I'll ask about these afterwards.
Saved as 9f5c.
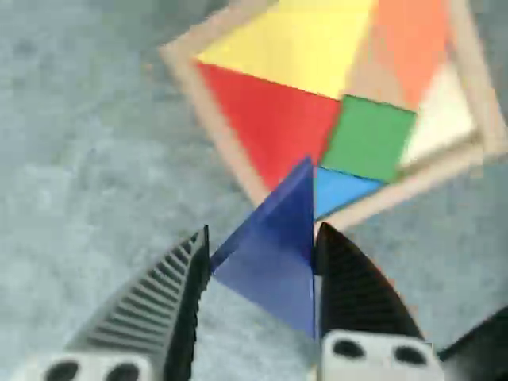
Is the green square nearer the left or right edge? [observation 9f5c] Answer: Right.
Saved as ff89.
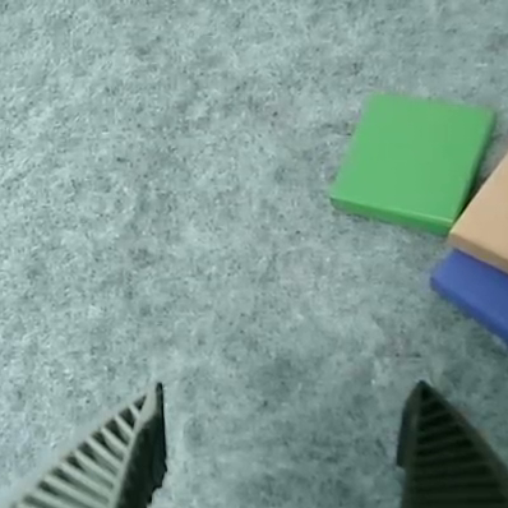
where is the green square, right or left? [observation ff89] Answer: Right.
